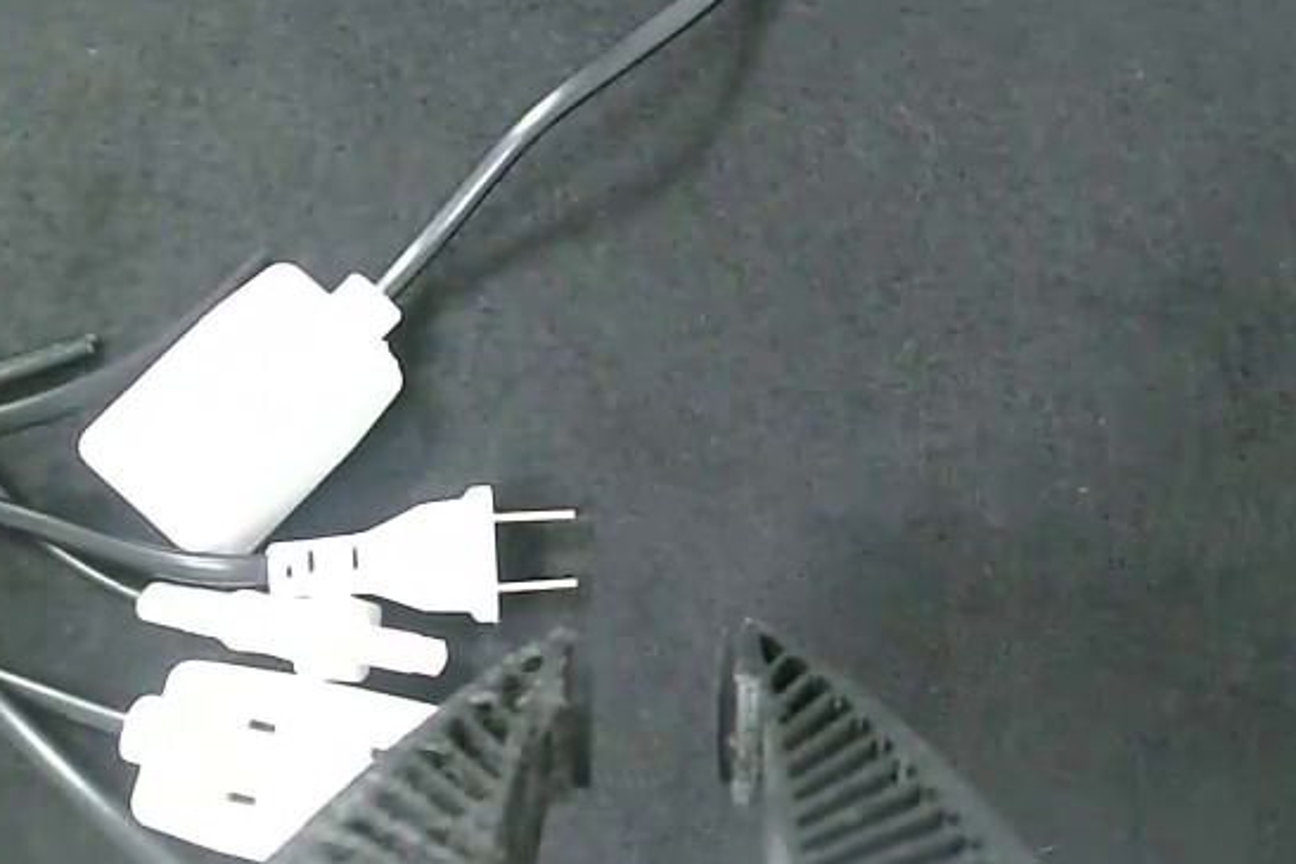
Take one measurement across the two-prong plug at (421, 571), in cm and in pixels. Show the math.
Real size ≈ 1.8 cm
Opposite edges: (421, 505), (421, 611)
Apparent size = 611 − 505 = 106 px
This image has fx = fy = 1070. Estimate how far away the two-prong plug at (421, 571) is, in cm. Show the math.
Distance from the camera = focal length × real size ÷ apparent size = 1070 × 1.8 ÷ 106 = 18.2 cm
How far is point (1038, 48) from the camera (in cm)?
21.9
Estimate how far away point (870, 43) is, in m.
0.22
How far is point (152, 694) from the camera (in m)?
0.19
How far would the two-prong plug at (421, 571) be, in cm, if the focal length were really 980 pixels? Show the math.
Distance from the camera = focal length × real size ÷ apparent size = 980 × 1.8 ÷ 106 = 16.6 cm
